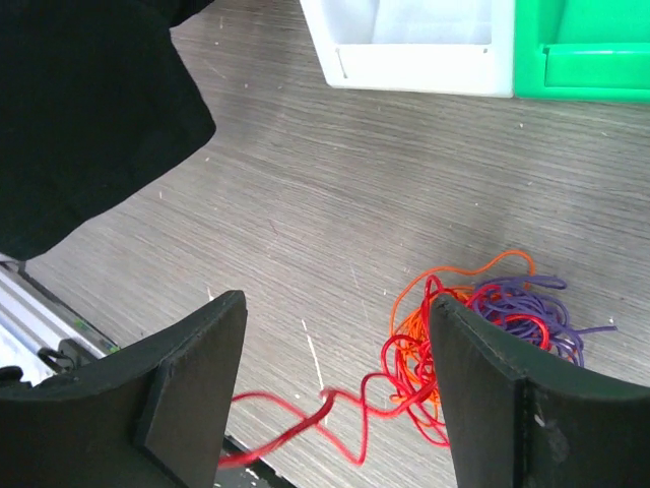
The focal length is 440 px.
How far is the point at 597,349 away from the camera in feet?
0.77

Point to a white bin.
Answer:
[415,63]

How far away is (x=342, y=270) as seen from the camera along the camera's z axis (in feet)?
1.06

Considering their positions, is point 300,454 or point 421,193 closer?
point 421,193

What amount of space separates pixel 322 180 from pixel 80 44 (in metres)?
0.17

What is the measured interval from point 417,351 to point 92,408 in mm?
237

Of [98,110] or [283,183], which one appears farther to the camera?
[283,183]

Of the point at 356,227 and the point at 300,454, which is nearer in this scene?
the point at 356,227

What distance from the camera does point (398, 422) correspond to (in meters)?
0.30

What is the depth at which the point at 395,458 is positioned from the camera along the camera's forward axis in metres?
0.30

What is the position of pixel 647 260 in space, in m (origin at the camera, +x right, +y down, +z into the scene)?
(0.171, 0.009, 0.224)

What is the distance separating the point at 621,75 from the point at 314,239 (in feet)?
0.71

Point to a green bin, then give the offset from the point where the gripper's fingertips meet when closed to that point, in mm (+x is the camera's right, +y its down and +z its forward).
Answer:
[649,61], offset (141, -101, 39)

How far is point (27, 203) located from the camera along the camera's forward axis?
0.832 feet

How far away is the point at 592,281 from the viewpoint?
23.8 centimetres

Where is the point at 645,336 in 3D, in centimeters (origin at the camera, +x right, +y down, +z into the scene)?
(17.1, 4.9, 22.4)

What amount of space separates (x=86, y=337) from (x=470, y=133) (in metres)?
0.46

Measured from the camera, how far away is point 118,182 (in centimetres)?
28.2

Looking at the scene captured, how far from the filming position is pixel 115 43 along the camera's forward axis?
0.24 meters
